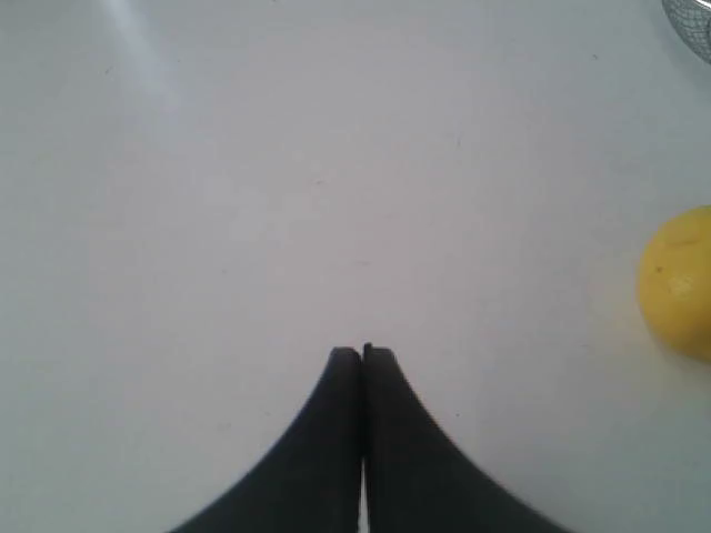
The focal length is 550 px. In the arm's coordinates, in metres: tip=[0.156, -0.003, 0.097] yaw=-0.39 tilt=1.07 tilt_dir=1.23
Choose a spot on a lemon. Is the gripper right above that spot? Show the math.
Lemon: at (674, 265)
Going straight down, the gripper lands at: (384, 517)
Offset right in the image ≈ 0.109 m
Offset up in the image ≈ 0.069 m
Image right, in the arm's axes = (cos(yaw), sin(yaw)) = (cos(-0.39), sin(-0.39)) = (0.925, -0.380)
Image up, in the arm's axes = (-sin(yaw), cos(yaw)) = (0.380, 0.925)
Move = offset right × image right + offset up × image up = 0.109 × (0.925, -0.380) + 0.069 × (0.380, 0.925) = (0.127, 0.022) m
Target = tip + move = (0.156, -0.003) + (0.127, 0.022) = (0.283, 0.019) m
Distance to move = √(0.127² + 0.022²) = 0.129 m
Lined up (within 0.02 m)? 0.129 ≥ 0.02, so no
